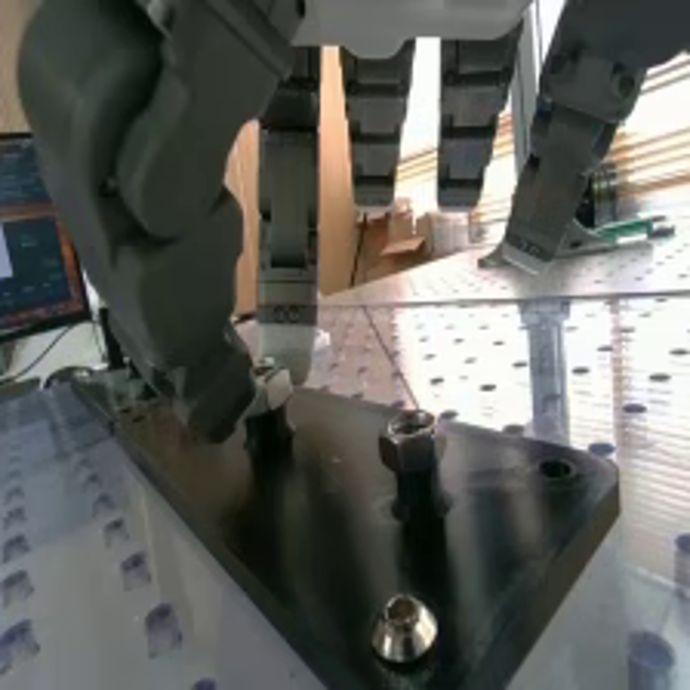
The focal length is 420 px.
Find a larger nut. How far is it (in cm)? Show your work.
Position in the image: (408, 445)
Edge pixels: (380, 442), (432, 442)
Size in pixels = 432 − 380 = 52 px
Actual size ≈ 1.1 cm
Depth = focal length × actual size / size in pixels = 420 × 1.1 / 52 = 8.9 cm
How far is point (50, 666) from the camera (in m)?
0.082
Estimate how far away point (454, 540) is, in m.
0.079
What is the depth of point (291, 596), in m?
0.076
